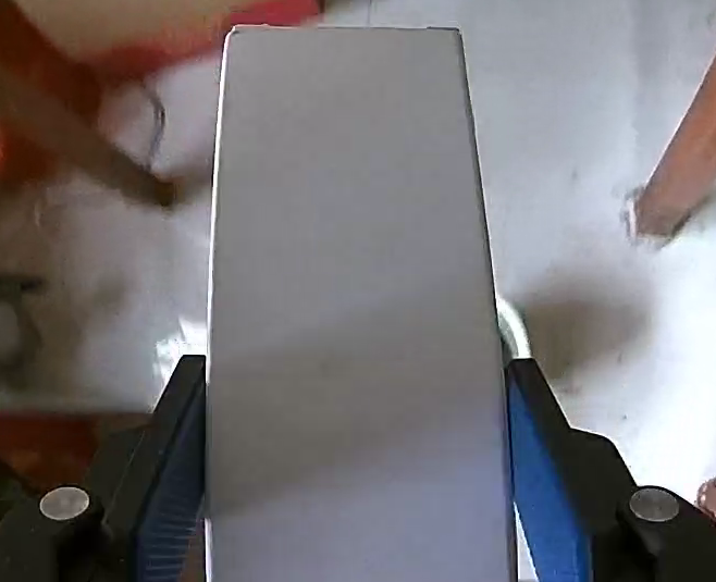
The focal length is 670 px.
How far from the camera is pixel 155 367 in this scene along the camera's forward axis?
88.2 cm

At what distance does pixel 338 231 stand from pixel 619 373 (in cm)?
72.2

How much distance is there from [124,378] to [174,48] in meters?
0.479

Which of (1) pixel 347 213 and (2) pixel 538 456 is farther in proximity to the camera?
(1) pixel 347 213

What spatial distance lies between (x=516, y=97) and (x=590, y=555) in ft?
2.760

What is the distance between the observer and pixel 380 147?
0.127m

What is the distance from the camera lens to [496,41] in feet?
2.827

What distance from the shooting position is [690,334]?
74.6 centimetres

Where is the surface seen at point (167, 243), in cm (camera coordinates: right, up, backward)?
(-26.7, 6.4, -90.9)

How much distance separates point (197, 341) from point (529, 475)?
0.813 m

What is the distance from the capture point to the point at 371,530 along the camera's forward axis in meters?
0.101

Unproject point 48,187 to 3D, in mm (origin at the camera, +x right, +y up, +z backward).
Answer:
(-487, 153, -966)

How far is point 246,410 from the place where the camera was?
108 millimetres

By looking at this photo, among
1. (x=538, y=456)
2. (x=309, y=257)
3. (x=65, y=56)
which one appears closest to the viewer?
(x=538, y=456)

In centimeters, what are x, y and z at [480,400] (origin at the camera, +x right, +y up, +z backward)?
(2.0, -1.9, -11.0)

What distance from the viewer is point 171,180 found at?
0.926 metres

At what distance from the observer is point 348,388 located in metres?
0.110

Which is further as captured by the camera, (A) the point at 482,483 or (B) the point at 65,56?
(B) the point at 65,56

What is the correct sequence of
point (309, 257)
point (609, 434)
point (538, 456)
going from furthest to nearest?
point (609, 434) > point (309, 257) > point (538, 456)

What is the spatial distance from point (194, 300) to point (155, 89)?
34.0cm

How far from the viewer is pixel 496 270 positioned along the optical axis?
81.1 centimetres

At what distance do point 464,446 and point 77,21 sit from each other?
875 mm

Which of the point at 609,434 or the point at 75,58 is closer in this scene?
the point at 609,434
